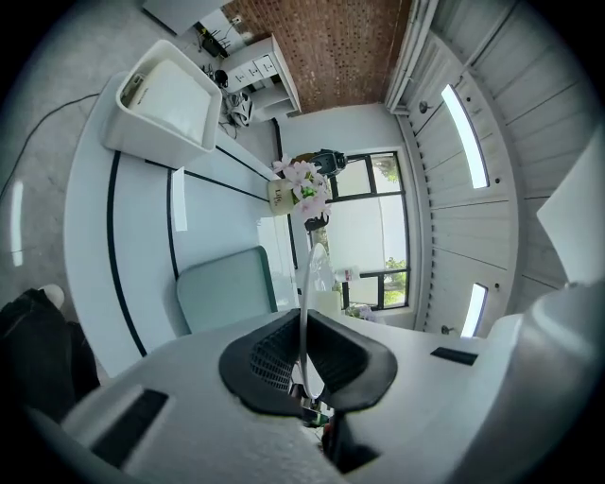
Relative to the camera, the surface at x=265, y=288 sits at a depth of 36 cm.
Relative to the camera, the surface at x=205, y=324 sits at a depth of 17 cm.
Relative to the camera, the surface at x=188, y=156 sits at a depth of 14 cm.
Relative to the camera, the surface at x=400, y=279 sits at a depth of 287 cm.
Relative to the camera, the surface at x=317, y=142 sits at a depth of 267 cm.
